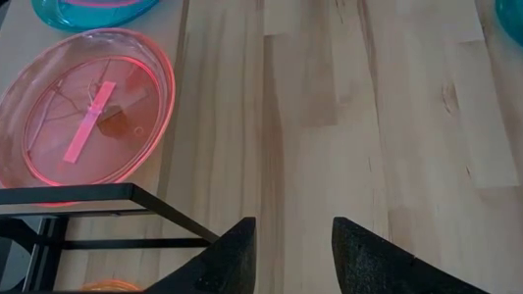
Relative to the gripper, the blue plate located at (71, 15) is on the left.
The forward offset of the blue plate located at (71, 15) from the gripper's fingertips along the approach axis is 227 mm.
Going by the hand-eye camera, the hand must shift toward the blue plate located at (71, 15) up.
